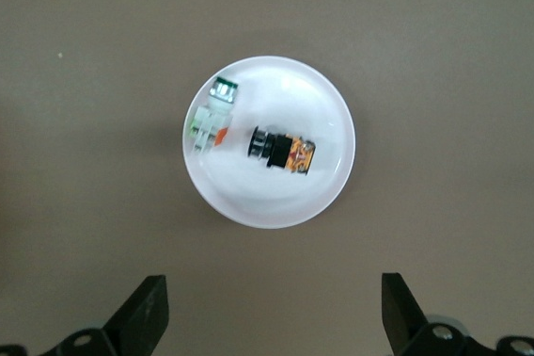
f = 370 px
Robot, how far are your fingertips from the plate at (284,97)?
a) 0.121 meters
b) 0.255 meters
b
